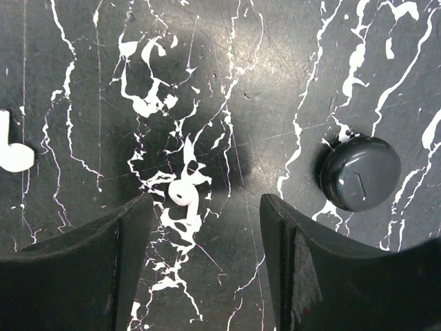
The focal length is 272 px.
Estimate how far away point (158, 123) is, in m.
0.156
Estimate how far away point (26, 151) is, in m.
0.148
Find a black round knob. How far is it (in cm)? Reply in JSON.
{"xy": [359, 172], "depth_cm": 15.9}
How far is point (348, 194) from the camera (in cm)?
16.3
